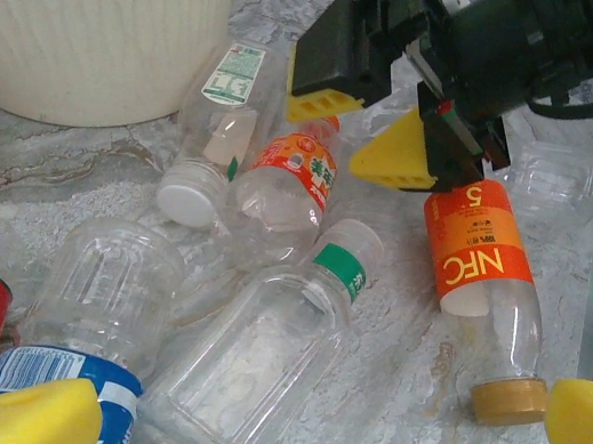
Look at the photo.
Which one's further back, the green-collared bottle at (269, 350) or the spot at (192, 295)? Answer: the spot at (192, 295)
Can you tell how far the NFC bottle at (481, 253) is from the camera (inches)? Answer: 10.4 in
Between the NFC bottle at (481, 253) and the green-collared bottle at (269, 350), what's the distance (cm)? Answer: 14.2 cm
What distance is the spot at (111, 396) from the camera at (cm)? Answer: 18.4 cm
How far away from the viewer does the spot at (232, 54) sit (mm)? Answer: 346 mm
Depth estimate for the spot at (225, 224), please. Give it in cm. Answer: 28.5 cm
